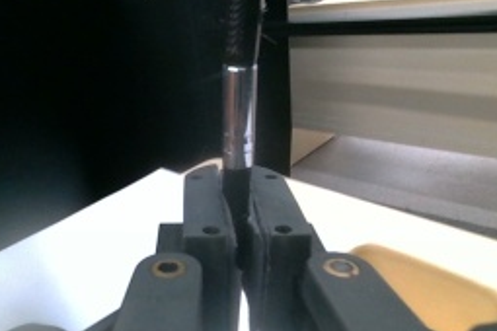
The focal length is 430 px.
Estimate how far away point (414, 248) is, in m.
0.403
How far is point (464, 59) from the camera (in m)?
1.220
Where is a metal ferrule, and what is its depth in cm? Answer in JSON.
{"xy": [238, 74], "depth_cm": 8.1}
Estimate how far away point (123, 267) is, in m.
0.429
